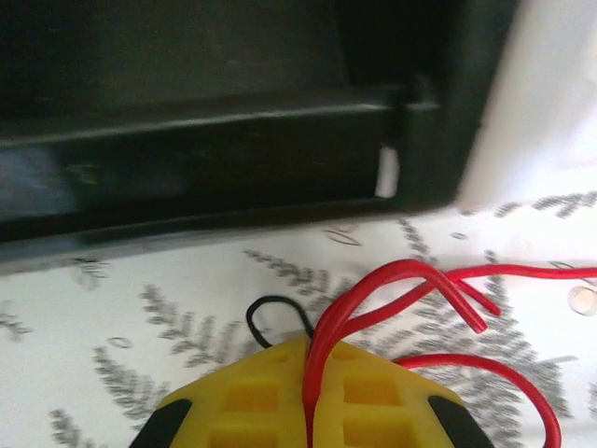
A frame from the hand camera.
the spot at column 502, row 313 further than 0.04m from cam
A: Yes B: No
A
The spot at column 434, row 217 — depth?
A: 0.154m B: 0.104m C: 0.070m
B
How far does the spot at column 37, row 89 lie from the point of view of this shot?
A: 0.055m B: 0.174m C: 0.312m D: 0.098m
D
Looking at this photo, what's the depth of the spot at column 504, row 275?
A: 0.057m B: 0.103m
B
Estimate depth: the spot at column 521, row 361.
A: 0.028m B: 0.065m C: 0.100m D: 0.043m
C
